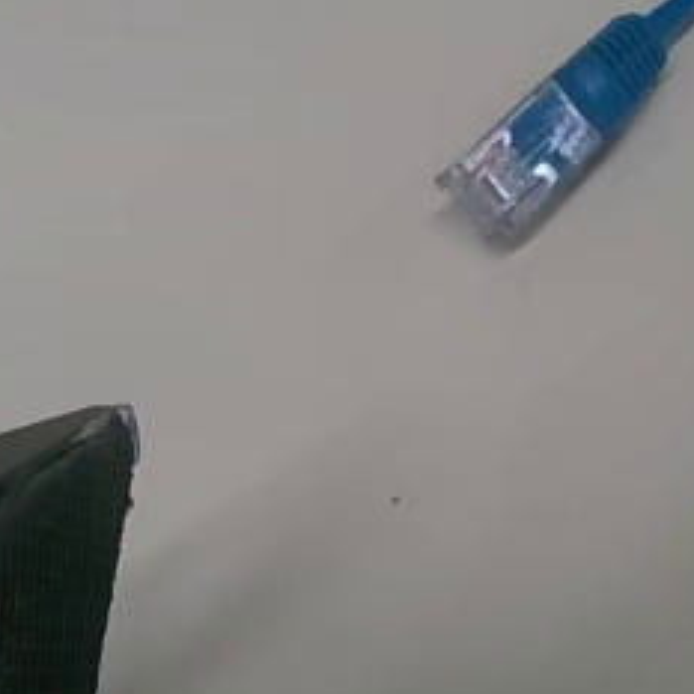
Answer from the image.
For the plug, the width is 1.2 cm.
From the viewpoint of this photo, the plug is 15.6 cm away.
